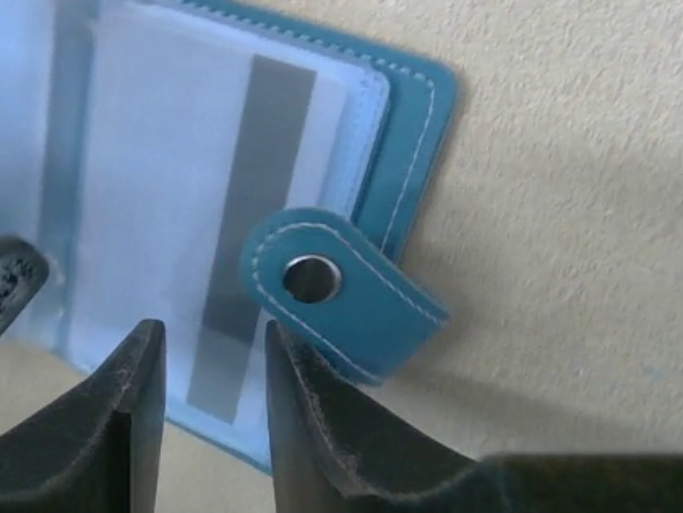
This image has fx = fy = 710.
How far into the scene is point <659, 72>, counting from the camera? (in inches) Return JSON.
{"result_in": 4.7}
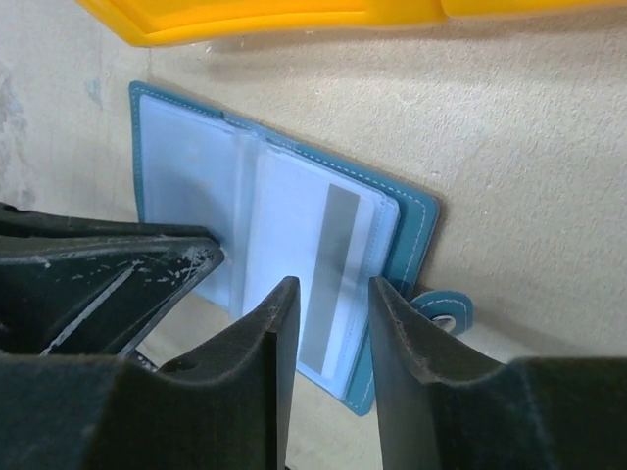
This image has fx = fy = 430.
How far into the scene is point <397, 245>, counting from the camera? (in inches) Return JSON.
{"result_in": 5.9}
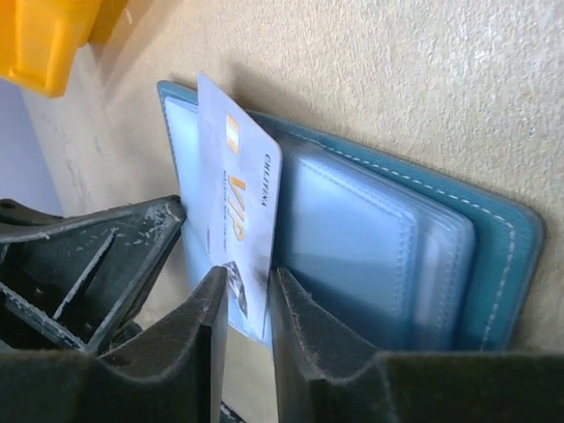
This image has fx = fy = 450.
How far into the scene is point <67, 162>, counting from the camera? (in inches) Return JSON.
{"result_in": 18.3}
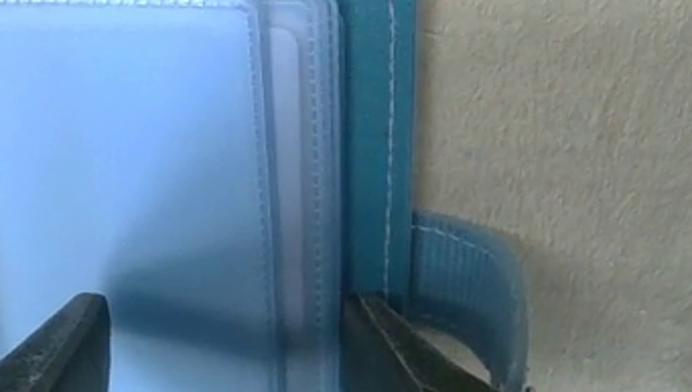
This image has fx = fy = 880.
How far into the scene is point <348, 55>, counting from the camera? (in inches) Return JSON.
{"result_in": 5.4}
